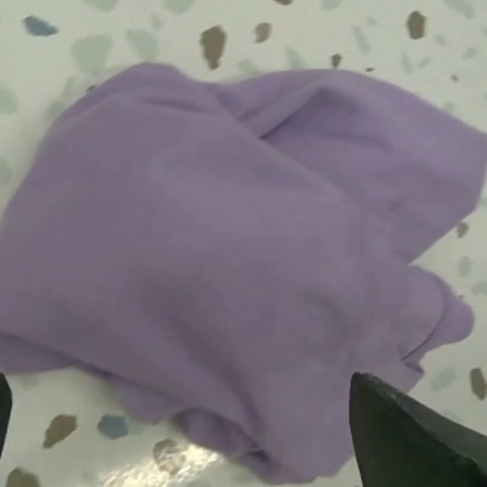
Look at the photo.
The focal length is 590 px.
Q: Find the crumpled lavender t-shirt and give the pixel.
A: (228, 253)
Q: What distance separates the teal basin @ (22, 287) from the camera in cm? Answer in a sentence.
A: I can't answer that: there isn't a teal basin in the photo.
